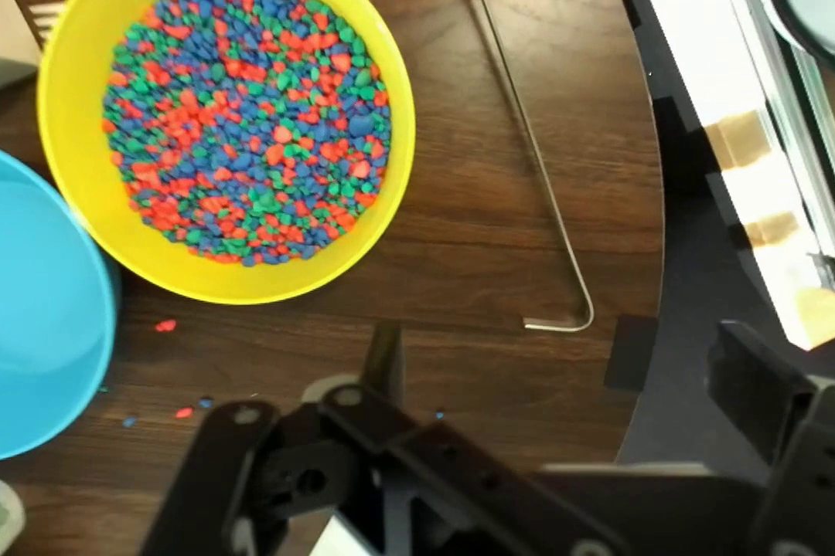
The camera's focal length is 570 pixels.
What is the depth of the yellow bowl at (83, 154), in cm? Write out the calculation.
Real size ≈ 17.1 cm
Edge pixels: (45, 152), (414, 152)
Apparent size = 414 - 45 = 369 px
Distance = focal length · real size / apparent size = 570 · 17.1 / 369 = 26.4 cm
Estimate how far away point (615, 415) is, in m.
0.375
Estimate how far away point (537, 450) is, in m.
0.379
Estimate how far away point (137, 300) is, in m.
0.350
